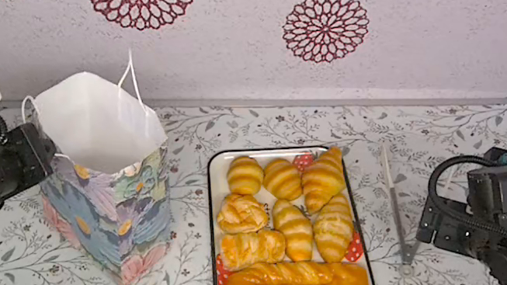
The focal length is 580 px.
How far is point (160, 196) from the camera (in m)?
0.888
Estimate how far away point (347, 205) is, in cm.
105.1
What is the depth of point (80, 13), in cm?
110.8
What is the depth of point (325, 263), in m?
0.976
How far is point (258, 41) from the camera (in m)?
1.175
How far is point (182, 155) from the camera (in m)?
1.158
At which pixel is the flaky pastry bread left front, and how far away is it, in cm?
(241, 248), 96.5 cm
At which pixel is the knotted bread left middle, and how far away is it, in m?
(237, 213), 1.012 m
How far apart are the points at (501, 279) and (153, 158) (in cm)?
46.6
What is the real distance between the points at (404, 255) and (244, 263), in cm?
27.6
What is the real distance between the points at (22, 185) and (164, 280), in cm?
38.4
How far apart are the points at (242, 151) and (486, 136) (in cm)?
50.8
